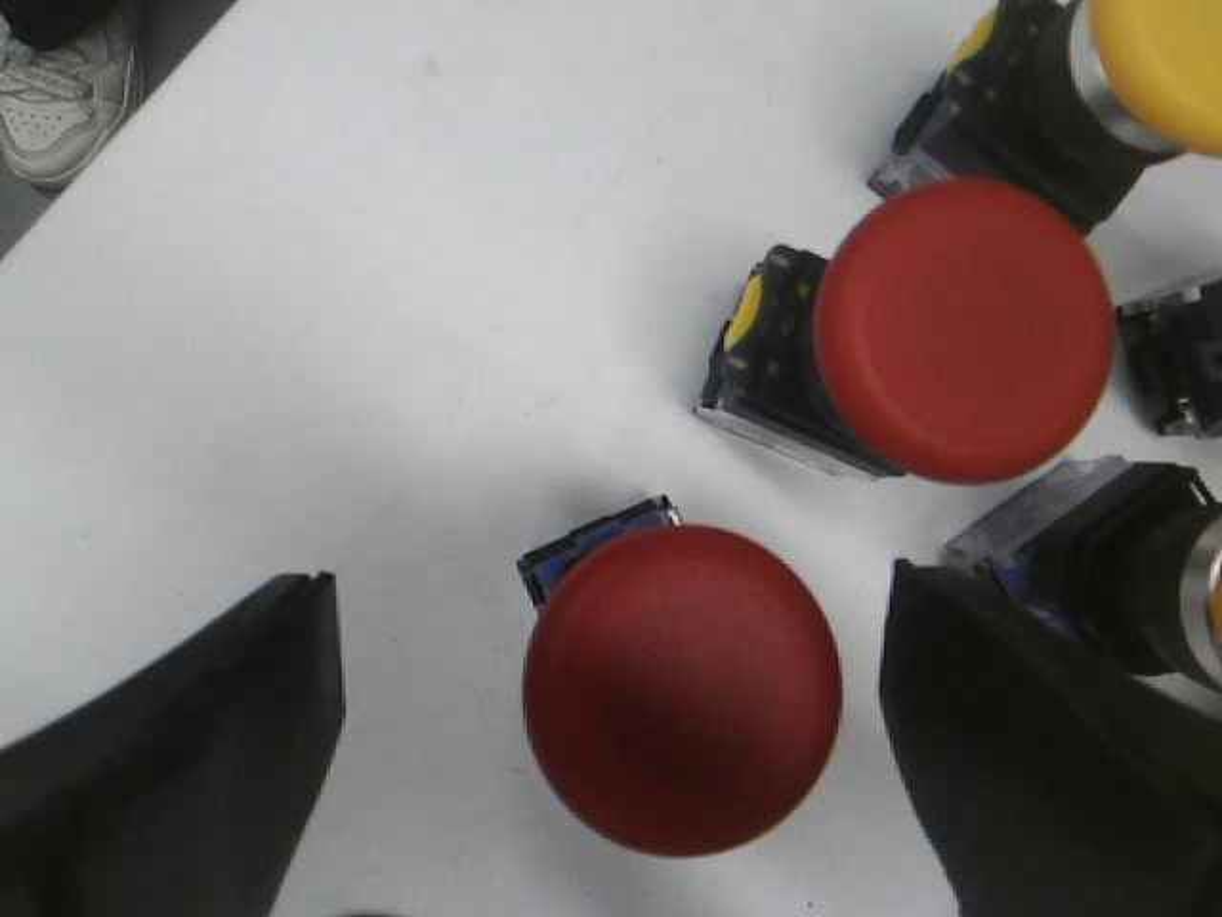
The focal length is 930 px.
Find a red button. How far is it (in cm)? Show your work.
Location: (684, 667)
Edges: (681, 528), (681, 854)
Apparent size = 854 - 528 = 326 px
Real size ≈ 3.7 cm
Depth = focal length · real size / apparent size = 930 · 3.7 / 326 = 10.6 cm
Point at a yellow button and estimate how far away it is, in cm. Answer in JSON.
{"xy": [1159, 46], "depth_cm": 12.1}
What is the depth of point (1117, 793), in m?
0.073
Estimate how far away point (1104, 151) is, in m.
0.143
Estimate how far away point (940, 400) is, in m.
0.115
